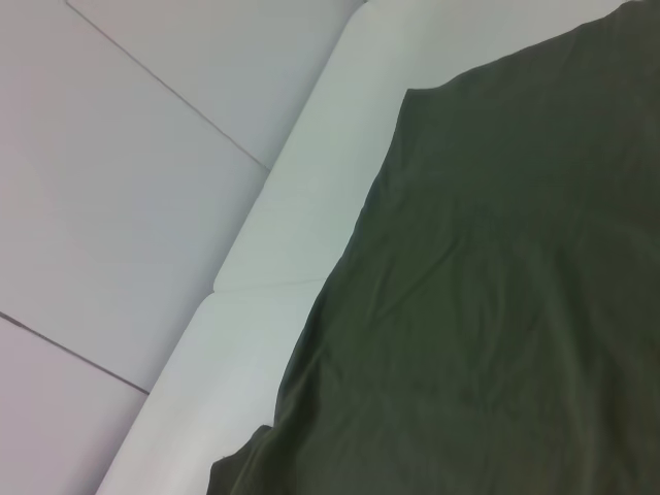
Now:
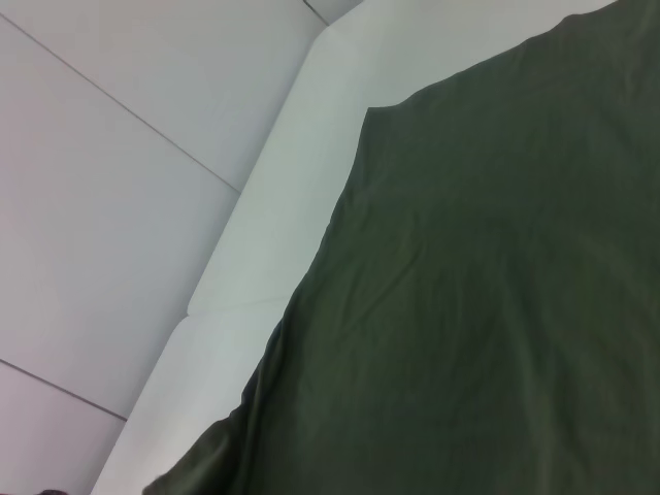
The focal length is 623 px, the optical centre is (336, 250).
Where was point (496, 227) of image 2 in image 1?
[543, 218]
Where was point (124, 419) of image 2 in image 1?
[146, 392]
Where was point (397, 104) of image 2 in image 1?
[438, 86]
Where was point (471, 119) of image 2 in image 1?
[518, 105]
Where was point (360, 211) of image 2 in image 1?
[396, 196]
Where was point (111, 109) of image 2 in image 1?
[145, 80]
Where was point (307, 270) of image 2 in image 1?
[339, 253]
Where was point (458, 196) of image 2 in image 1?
[502, 184]
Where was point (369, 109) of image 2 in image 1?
[409, 91]
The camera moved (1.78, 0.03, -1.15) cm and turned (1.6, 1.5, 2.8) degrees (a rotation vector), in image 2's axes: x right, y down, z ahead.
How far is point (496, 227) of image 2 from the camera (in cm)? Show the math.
In image 1: (543, 218)
Lens distortion: small
Corrected for the turn = (543, 218) rotated by (-1.6, -1.5, -2.8) degrees = (523, 226)
Disparity in x = 523 - 496 = 27 px
Pixels from centre = 523 - 336 = 187 px
Depth = (focal length * move right - pixels from centre * move ahead) / disparity = (623 * 1.78 - 187 * (-1.15)) / 27 = (1108.94 - (-215.05)) / 27 = 1323.99 / 27 = 49.0 cm
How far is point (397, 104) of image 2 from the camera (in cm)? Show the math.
In image 1: (438, 86)
Lens distortion: small
Corrected for the turn = (438, 86) rotated by (-1.6, -1.5, -2.8) degrees = (413, 101)
Disparity in x = 413 - 397 = 16 px
Pixels from centre = 413 - 336 = 77 px
Depth = (focal length * move right - pixels from centre * move ahead) / disparity = (623 * 1.78 - 77 * (-1.15)) / 16 = (1108.94 - (-88.55)) / 16 = 1197.49 / 16 = 74.8 cm
